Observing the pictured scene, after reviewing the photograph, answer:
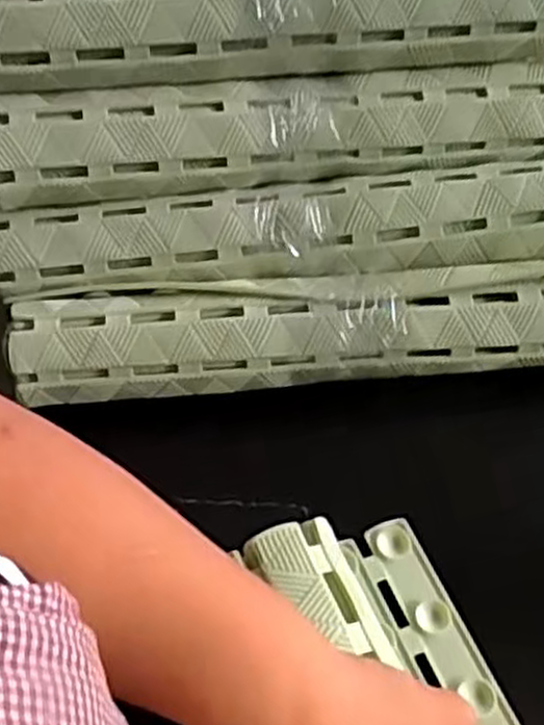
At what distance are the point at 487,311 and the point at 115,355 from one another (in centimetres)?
23.8

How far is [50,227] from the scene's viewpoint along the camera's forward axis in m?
0.530

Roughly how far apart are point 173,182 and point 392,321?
0.166 metres

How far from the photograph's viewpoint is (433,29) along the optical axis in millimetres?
525

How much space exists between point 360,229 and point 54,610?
0.354 m

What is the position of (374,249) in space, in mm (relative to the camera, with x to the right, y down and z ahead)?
(67, -74, 546)

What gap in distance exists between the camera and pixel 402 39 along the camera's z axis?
52.5 cm

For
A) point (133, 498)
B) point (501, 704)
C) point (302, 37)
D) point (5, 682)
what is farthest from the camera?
point (302, 37)

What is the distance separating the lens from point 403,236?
21.46 inches

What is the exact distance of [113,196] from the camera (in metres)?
0.533

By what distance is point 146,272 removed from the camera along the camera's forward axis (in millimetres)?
535

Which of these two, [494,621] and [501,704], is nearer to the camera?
[501,704]

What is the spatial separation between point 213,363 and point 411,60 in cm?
23.5

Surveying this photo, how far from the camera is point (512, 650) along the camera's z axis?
1.825ft

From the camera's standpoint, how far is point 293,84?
0.542 meters

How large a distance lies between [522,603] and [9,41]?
1.576 feet

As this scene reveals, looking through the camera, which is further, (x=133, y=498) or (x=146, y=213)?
(x=146, y=213)

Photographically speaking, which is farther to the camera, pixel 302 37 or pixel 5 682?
pixel 302 37

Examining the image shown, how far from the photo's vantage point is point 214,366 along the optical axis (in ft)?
1.734

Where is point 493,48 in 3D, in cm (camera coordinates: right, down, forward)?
(14.3, -20.4, 54.4)

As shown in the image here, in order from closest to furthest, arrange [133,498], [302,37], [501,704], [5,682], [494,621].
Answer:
[5,682], [133,498], [501,704], [302,37], [494,621]

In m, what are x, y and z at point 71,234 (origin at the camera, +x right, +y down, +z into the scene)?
(-0.130, -0.083, 0.530)

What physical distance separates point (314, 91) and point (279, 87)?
0.023m
